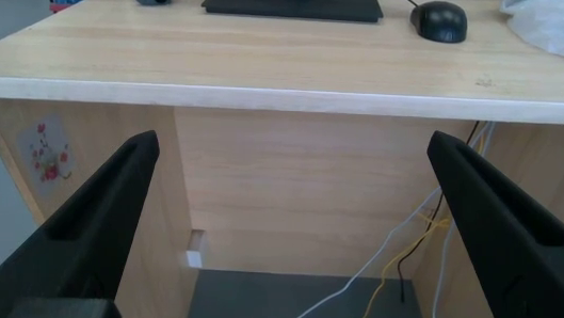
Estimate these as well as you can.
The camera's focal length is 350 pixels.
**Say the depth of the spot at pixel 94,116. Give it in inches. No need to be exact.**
approx. 18 in

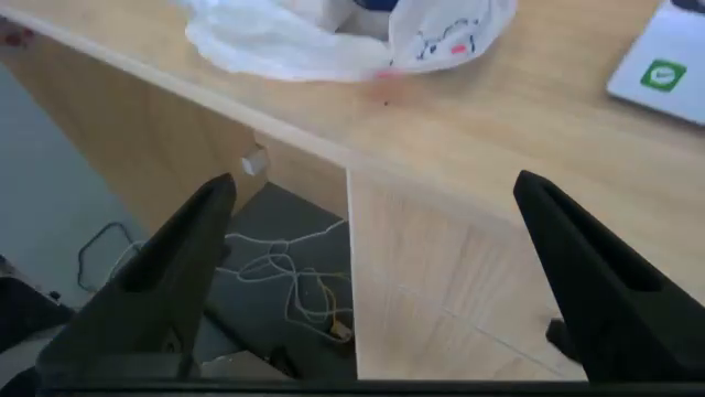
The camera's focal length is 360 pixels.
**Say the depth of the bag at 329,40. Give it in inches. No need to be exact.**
approx. 10 in

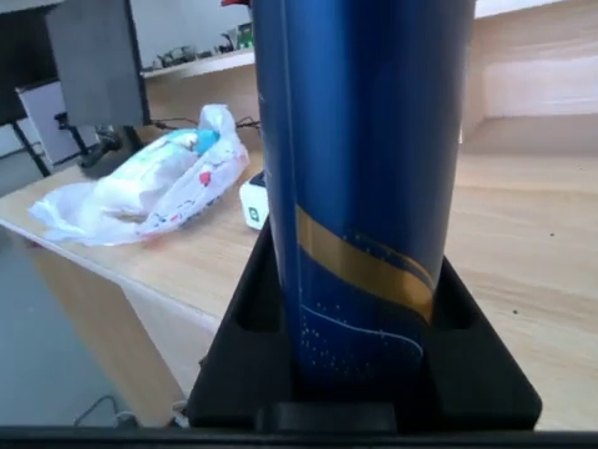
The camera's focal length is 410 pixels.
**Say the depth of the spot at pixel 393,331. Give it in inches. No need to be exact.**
approx. 3 in

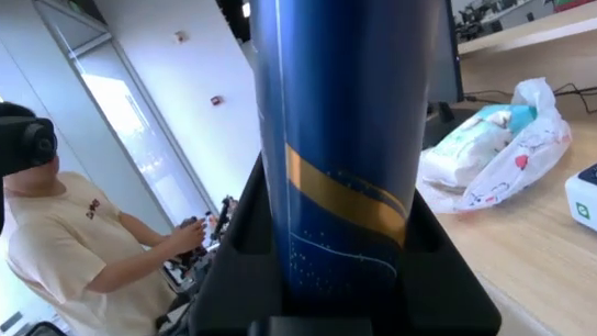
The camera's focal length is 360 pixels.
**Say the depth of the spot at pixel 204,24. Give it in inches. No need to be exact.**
approx. 130 in

